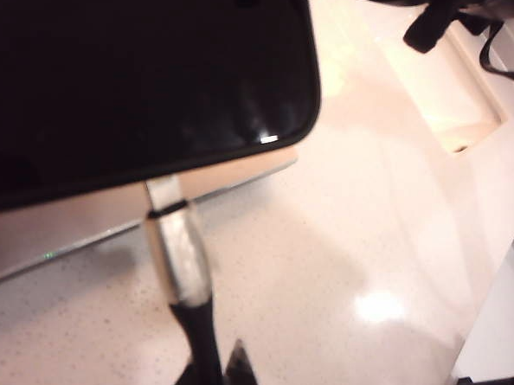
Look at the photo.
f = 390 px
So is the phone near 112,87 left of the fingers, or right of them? left
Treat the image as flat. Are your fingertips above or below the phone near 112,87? below
